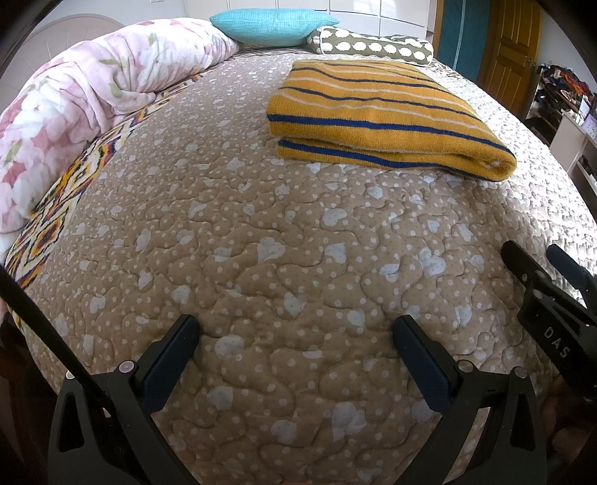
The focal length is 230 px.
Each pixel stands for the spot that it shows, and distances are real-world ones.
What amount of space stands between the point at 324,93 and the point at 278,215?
11.1 cm

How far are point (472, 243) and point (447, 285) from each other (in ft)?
0.148

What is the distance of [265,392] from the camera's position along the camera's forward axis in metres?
0.088

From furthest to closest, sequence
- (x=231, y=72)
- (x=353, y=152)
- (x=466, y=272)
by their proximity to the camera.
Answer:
(x=231, y=72) > (x=353, y=152) > (x=466, y=272)

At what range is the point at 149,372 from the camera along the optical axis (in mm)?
61

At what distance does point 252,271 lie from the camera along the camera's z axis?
0.403 feet

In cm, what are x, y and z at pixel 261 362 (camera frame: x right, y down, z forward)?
(-1.6, 5.1, 9.6)

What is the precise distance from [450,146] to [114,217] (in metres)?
0.280

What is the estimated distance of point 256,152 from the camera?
0.622 ft

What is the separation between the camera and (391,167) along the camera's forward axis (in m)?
0.164

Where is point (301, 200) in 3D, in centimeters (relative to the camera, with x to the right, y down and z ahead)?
(0.3, -3.3, 15.2)

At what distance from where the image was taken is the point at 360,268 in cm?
12.1

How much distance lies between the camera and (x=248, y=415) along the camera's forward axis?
0.268 feet

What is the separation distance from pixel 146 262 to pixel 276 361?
0.103 meters

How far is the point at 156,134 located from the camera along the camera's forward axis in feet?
0.781

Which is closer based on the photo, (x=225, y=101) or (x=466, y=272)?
(x=466, y=272)

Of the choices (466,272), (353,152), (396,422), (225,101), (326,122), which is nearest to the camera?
(396,422)

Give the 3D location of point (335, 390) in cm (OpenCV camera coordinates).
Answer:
(1.7, 6.2, 8.8)

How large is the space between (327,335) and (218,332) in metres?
0.053

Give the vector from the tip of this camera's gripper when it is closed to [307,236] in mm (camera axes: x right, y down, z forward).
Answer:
(6, -43, 4)

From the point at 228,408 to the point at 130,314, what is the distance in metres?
0.078

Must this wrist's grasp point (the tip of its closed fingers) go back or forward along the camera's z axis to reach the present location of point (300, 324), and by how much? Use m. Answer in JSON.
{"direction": "back", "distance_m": 0.025}

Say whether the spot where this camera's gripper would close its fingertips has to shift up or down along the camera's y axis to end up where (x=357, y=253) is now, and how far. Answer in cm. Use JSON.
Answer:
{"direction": "up", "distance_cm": 3.3}

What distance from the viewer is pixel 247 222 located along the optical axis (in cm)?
14.3

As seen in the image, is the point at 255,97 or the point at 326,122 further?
the point at 255,97

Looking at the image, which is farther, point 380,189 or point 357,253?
point 380,189

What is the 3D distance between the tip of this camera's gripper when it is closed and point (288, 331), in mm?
27
